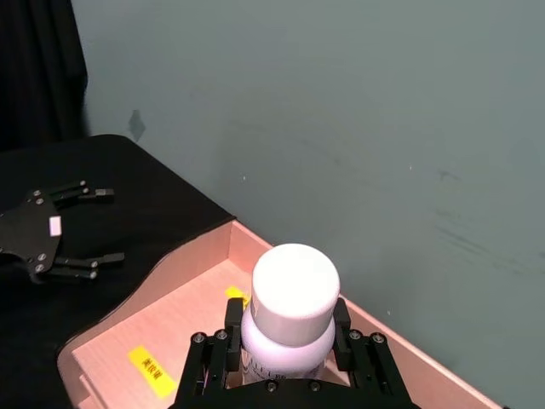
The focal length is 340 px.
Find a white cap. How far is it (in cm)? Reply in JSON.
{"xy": [295, 285], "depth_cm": 12.8}
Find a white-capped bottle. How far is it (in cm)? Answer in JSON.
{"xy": [288, 325], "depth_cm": 12.1}
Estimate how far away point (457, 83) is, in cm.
30.4
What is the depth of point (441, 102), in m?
0.318
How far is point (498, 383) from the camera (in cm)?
37.6
